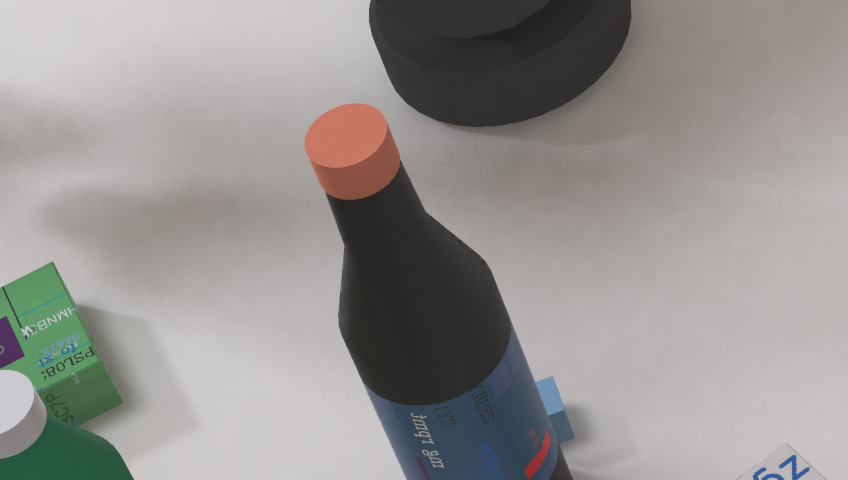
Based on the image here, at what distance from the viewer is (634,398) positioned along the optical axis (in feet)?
4.443

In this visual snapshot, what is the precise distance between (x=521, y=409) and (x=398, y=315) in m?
0.079

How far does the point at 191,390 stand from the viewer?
1.421m

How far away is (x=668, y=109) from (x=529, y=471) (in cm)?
24.0

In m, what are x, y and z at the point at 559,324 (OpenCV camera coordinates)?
(0.056, 0.035, 1.390)

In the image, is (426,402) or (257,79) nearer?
(426,402)

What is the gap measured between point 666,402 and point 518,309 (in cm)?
8.7

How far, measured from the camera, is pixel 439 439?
1.244m

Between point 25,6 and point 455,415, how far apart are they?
0.463 metres

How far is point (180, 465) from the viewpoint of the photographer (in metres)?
1.396

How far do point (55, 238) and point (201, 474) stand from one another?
0.167 m

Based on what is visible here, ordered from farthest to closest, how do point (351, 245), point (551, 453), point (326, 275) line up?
point (326, 275) > point (551, 453) > point (351, 245)

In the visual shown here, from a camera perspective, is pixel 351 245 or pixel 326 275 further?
pixel 326 275

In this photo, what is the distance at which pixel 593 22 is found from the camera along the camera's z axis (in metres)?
1.454

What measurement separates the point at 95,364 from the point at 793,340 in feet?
0.959

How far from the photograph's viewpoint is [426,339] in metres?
1.207

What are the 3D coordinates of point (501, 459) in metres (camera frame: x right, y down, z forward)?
(0.029, 0.083, 1.260)

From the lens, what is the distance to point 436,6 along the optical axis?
1426 millimetres

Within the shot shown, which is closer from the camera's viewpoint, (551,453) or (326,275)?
(551,453)

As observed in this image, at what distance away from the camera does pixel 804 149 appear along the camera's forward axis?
1.417m

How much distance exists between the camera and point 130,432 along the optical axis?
4.642 feet

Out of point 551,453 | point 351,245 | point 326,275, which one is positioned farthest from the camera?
point 326,275

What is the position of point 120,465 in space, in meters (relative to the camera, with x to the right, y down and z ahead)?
(-0.111, 0.083, 1.228)
